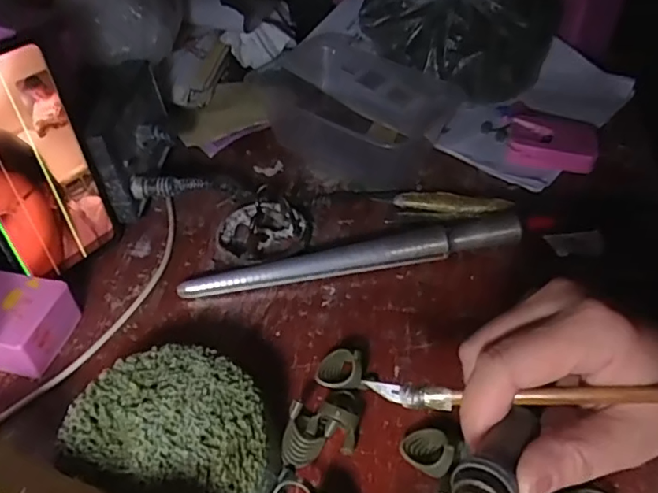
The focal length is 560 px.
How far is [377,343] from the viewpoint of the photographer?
360mm

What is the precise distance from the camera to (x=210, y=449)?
26.3 centimetres

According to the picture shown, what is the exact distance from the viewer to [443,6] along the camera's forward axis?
0.489 metres

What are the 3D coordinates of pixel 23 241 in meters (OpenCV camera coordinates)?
(-0.199, -0.003, 0.358)

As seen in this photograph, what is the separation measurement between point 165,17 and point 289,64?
145 millimetres

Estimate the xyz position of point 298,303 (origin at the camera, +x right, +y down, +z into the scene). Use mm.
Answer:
(-21, 39, 382)

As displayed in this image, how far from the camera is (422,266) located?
1.320 ft

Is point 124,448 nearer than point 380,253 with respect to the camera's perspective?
Yes

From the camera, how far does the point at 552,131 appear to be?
1.639 ft

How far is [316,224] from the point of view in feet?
1.435

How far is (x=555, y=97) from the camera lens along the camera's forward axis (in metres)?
0.567

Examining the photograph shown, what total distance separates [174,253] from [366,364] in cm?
16.8

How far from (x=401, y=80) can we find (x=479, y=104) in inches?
3.12

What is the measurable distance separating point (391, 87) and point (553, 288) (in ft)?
1.179

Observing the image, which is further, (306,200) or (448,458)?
(306,200)

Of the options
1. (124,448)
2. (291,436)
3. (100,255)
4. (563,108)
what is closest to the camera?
(124,448)

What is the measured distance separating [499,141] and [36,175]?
1.244 feet

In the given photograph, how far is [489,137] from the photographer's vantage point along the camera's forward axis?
51.7 cm

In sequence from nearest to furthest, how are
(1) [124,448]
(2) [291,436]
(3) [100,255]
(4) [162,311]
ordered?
1. (1) [124,448]
2. (2) [291,436]
3. (4) [162,311]
4. (3) [100,255]

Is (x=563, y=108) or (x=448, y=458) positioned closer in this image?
(x=448, y=458)

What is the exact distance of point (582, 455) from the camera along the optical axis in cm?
21.2

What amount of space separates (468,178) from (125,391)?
32.5 centimetres

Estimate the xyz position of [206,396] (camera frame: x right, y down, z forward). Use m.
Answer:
(-0.062, 0.076, 0.282)
